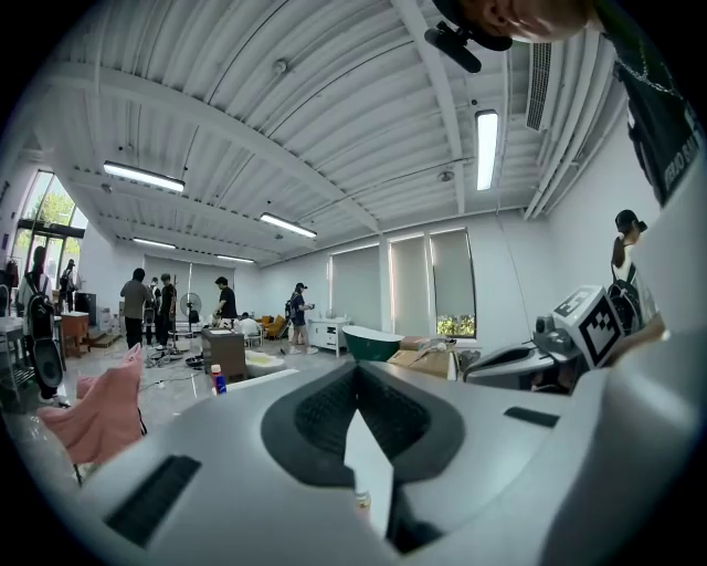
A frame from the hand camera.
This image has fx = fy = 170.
### Guess how far point x=289, y=170 is from the lens. Round it.
In this image, the depth of point x=289, y=170 is roughly 1.6 m.

### I need to know: is point x=346, y=354 over 1.8 m from the camera? Reply YES or NO.
YES

### Tell me the distance from the viewpoint to point x=351, y=158. Round it.
The scene depth at point x=351, y=158 is 1.7 m.

